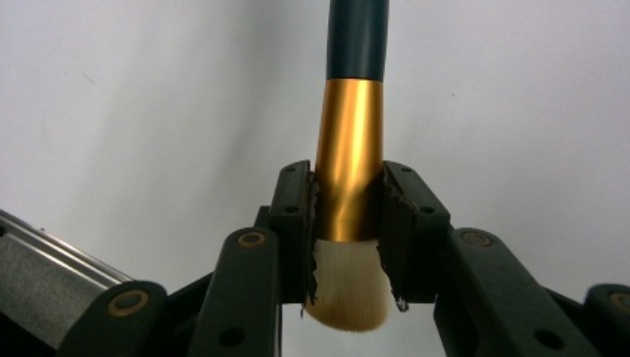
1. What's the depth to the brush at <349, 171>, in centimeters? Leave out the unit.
10
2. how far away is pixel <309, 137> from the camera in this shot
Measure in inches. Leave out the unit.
8
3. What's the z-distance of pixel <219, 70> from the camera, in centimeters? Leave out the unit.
20
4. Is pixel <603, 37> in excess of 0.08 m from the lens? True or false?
True
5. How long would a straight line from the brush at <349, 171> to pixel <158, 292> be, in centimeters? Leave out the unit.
6
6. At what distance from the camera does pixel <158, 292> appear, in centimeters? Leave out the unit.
6
